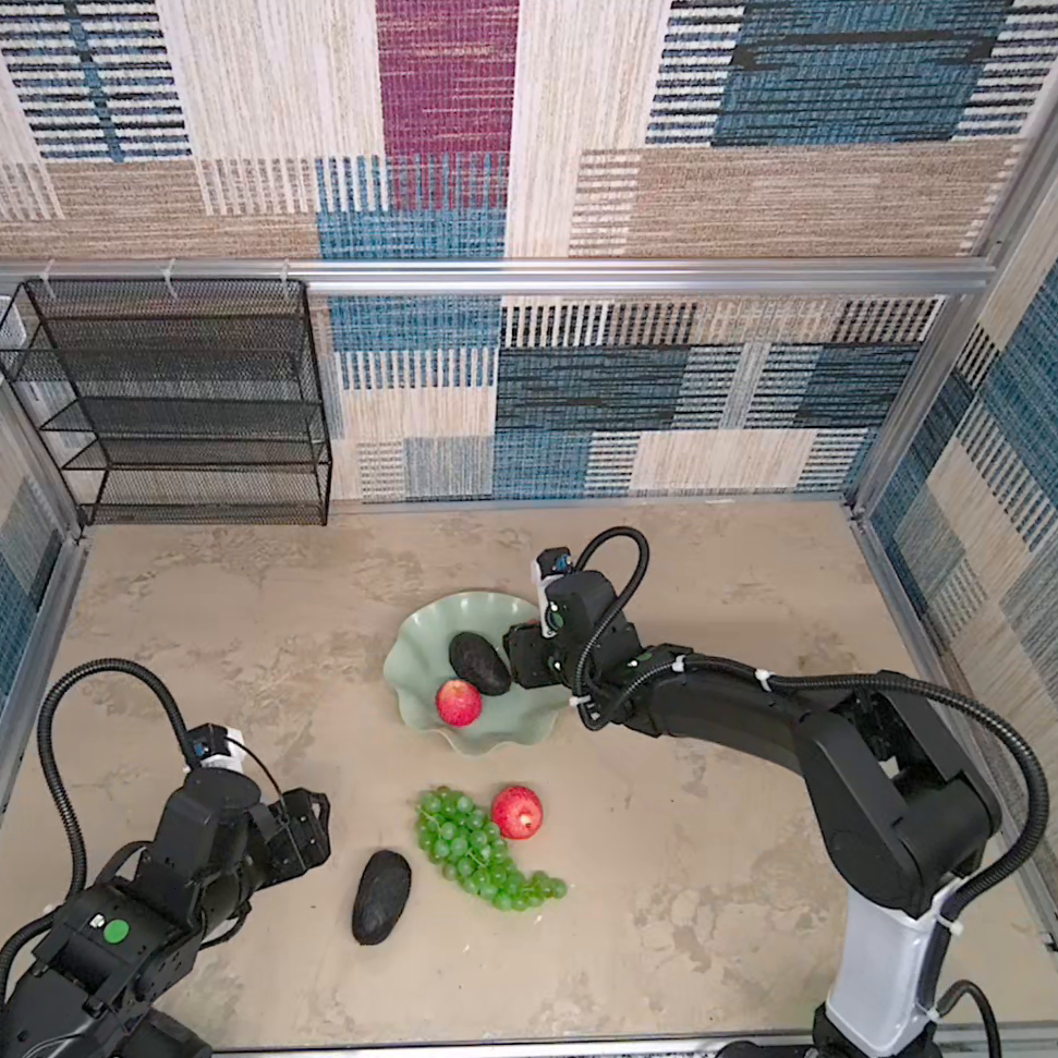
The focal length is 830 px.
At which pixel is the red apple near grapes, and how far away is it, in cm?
(518, 812), 87.8 cm
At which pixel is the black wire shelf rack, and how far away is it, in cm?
(157, 402), 112.2 cm
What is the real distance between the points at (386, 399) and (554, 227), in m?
0.32
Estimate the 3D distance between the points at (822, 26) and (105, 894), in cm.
97.1
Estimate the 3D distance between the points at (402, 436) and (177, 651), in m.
0.43
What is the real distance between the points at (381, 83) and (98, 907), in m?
0.77
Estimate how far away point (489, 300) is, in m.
1.02
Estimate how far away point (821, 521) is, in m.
1.22
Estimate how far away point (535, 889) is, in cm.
85.4
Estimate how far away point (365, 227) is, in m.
0.94
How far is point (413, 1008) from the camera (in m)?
0.81
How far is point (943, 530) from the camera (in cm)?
108.8
